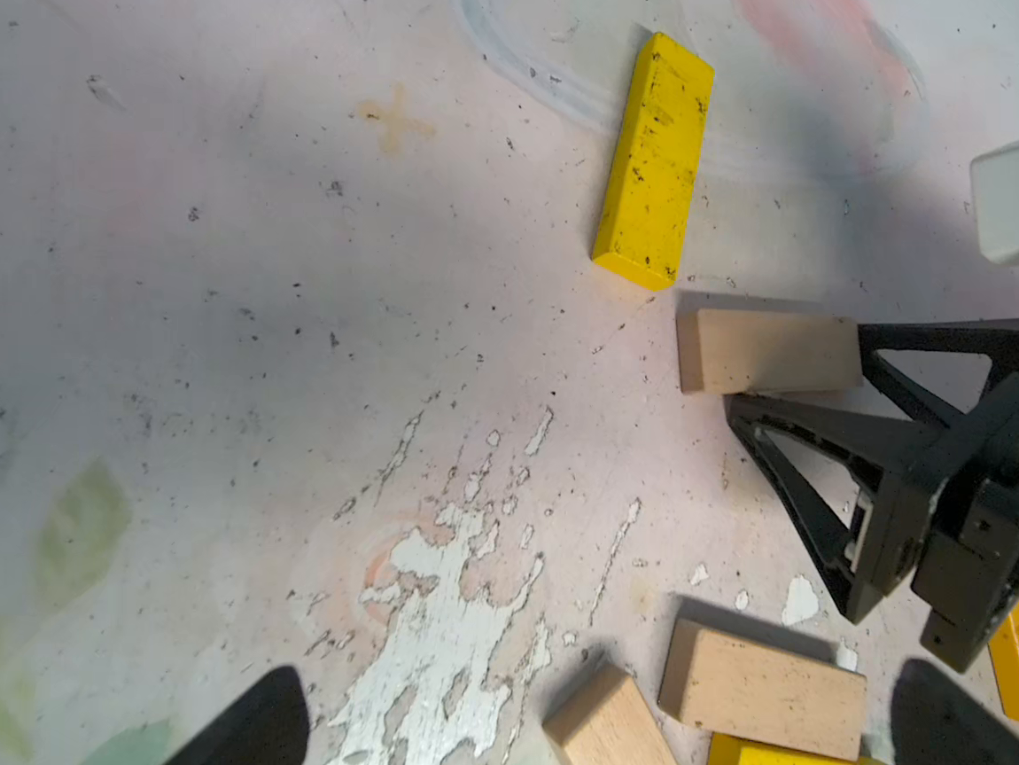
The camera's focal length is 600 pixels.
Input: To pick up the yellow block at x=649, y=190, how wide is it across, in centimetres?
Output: 3.3 cm
